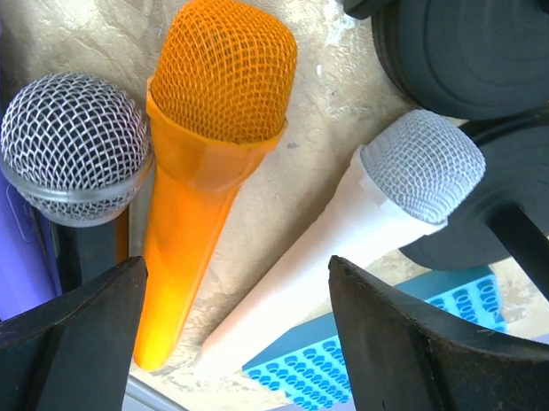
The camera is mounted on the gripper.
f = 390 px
Query: How far do the arm's fingertips sit from the orange microphone? Give it in centimeters.
Result: 7.5 centimetres
